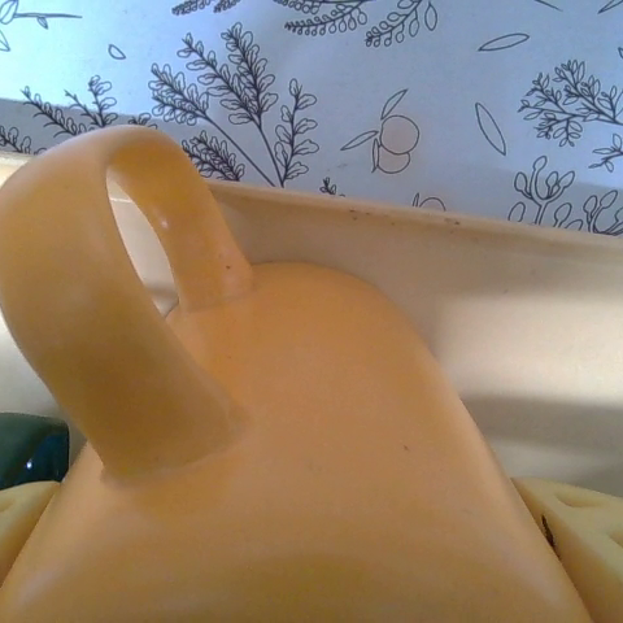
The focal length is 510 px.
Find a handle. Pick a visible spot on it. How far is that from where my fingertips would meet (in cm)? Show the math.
Where the fingertips would meet: pixel (282, 504), depth ≈ 9.3 cm
Handle: pixel (83, 318), depth ≈ 5.1 cm
Ahead = object depth - fingertip depth = 5.1 - 9.3 = -4.2 cm
Right of the fingertips ≈ -2.1 cm
Down from the fingertips ≈ -3.5 cm
Straight-line distance = √(ahead² + right² + down²) = √((-4.2)² + (-2.1)² + (-3.5)²) = 5.9 cm
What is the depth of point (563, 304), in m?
0.129
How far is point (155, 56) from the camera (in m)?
0.116
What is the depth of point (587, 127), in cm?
11.9
